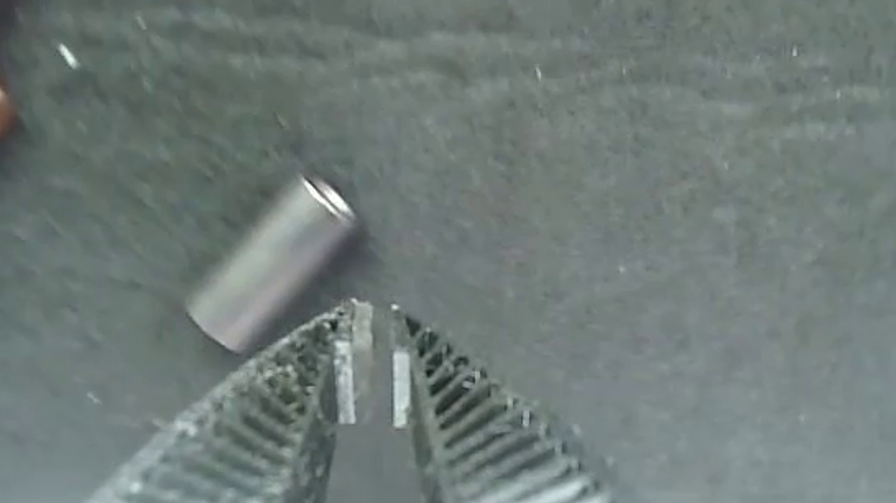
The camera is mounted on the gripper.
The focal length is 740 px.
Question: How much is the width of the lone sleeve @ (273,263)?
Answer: ~16 mm.

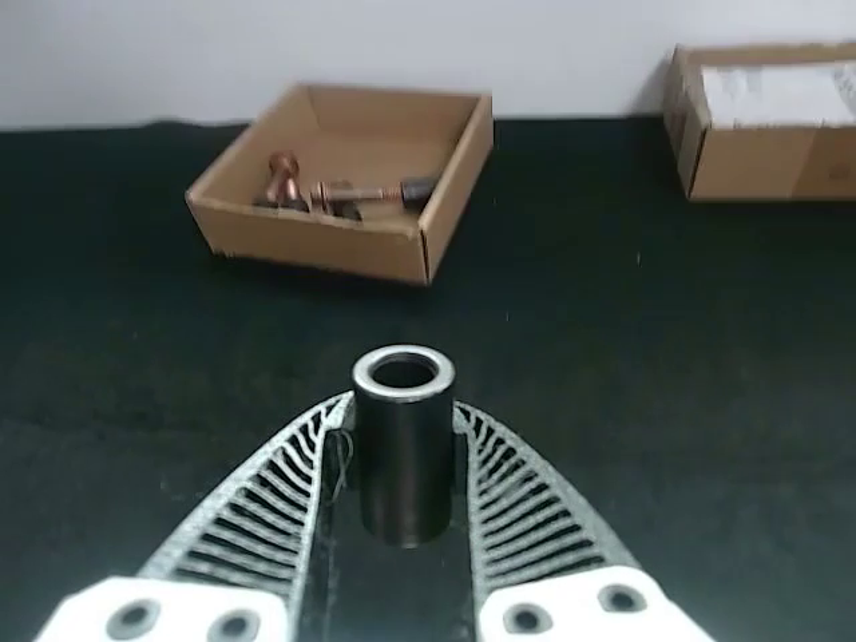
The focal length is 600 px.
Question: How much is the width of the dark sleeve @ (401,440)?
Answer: ~20 mm.

